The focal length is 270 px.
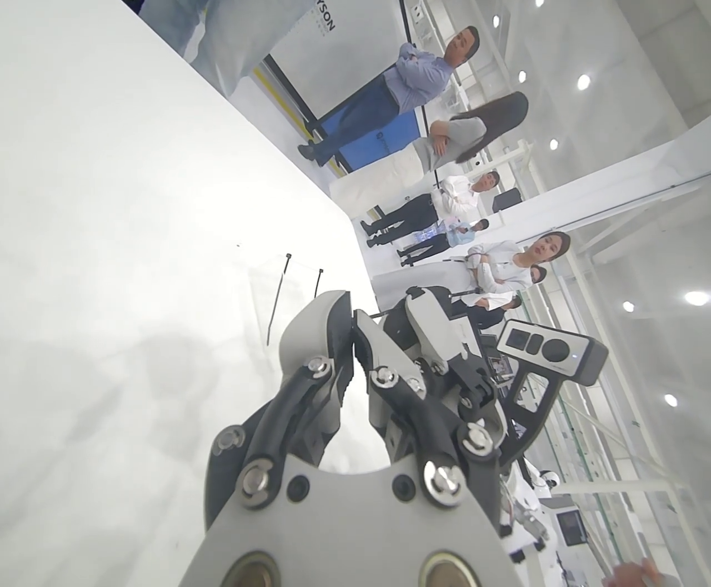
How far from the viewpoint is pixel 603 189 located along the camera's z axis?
2.169 m

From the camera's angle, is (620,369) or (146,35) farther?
(620,369)

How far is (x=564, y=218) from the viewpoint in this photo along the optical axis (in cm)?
235.7

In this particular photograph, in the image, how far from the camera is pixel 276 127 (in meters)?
1.735

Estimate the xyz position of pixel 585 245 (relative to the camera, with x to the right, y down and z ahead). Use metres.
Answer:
(3.109, -0.765, 3.234)

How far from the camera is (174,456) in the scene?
0.166 meters

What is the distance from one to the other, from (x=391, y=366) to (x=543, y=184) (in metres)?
4.635

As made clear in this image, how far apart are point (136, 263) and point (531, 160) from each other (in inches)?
187.13

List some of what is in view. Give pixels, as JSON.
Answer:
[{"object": "thin black strand", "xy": [371, 314]}]

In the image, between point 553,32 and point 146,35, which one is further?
point 553,32

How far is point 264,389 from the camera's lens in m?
0.257

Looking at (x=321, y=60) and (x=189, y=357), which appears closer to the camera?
(x=189, y=357)

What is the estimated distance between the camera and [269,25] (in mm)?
631

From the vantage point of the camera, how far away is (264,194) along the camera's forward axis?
0.355m

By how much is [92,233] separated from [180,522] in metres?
0.191

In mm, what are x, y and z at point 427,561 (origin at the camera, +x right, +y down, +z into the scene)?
(15, 48, 46)

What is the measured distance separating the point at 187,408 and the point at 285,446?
15.4cm

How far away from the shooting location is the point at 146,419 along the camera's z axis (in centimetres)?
15.8
